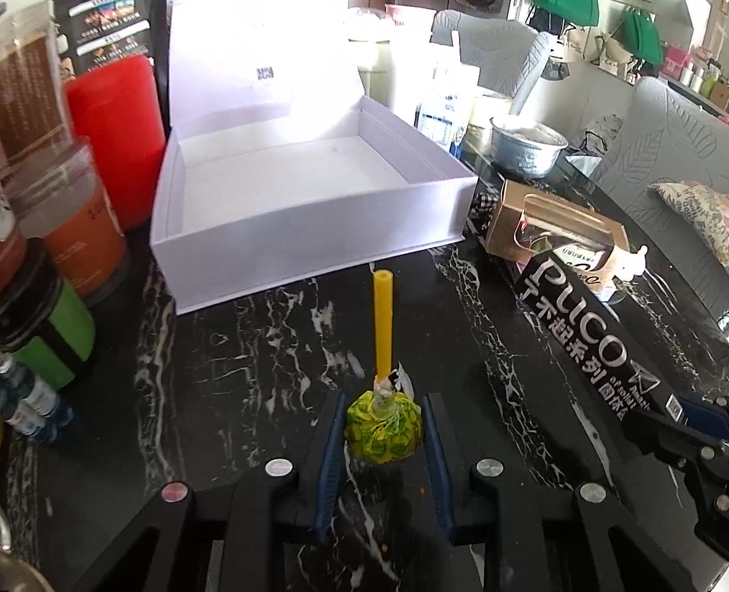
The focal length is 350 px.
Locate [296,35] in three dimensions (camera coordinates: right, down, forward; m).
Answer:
(-0.088, -0.324, 0.338)

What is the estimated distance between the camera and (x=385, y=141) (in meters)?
0.343

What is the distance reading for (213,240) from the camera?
185 mm

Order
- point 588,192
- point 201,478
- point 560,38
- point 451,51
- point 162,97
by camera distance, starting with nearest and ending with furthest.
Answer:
point 201,478 < point 162,97 < point 588,192 < point 451,51 < point 560,38

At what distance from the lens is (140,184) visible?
0.249 metres

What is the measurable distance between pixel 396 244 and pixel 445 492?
19.6 centimetres

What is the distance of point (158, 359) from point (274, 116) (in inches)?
11.33

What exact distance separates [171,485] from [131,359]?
5.98 inches

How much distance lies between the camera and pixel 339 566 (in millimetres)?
120

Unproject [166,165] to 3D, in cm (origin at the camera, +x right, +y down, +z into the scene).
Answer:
(-16.4, -10.9, 24.0)

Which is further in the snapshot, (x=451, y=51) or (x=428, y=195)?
(x=451, y=51)

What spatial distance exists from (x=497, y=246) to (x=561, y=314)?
9.2 cm

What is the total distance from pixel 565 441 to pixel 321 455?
6.01 inches

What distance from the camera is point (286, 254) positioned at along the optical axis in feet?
0.708

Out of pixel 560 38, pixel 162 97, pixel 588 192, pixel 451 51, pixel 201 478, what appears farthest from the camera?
pixel 560 38

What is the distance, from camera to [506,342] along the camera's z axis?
208mm

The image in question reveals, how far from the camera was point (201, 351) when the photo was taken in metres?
0.192

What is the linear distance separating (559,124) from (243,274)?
245.5 cm

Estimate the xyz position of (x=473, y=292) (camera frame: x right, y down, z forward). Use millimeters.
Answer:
(76, -3, 235)

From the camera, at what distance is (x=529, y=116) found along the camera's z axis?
73.35 inches

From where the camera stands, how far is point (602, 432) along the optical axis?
163 millimetres

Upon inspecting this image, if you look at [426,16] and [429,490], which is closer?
[429,490]

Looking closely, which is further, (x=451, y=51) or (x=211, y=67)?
(x=451, y=51)
